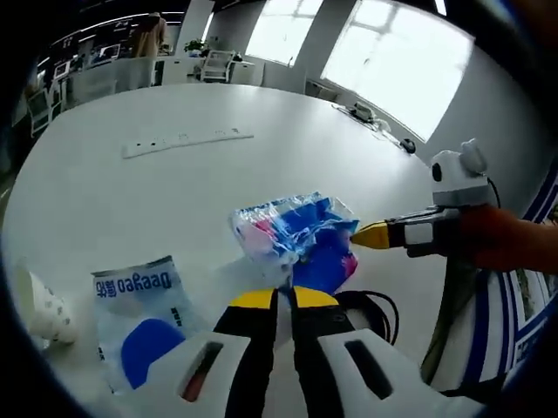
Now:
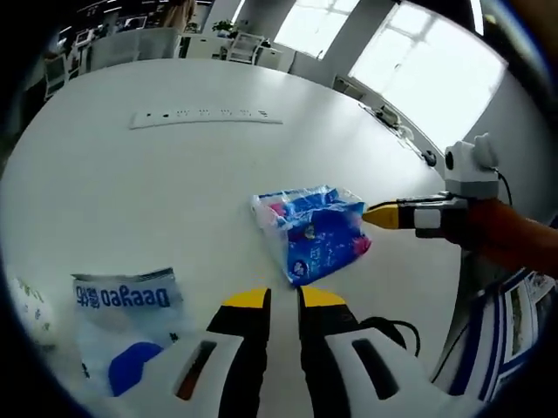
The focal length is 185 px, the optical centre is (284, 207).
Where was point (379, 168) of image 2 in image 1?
[350, 163]
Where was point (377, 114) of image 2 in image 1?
[352, 112]
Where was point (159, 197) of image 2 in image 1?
[156, 210]
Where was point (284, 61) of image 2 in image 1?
[257, 73]
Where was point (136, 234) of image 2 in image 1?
[142, 239]
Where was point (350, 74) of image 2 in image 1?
[322, 76]
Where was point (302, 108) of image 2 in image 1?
[273, 119]
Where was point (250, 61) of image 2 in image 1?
[224, 77]
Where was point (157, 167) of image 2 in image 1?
[152, 187]
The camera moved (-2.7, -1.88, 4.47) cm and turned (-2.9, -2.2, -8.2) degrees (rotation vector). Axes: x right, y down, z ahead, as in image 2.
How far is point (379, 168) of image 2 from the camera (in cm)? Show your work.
In image 1: (350, 163)
Lens distortion: too large to triangulate
Estimated depth ≈ 42.6 cm
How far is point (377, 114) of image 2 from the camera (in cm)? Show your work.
In image 1: (352, 112)
Lens distortion: too large to triangulate
Estimated depth ≈ 117.8 cm
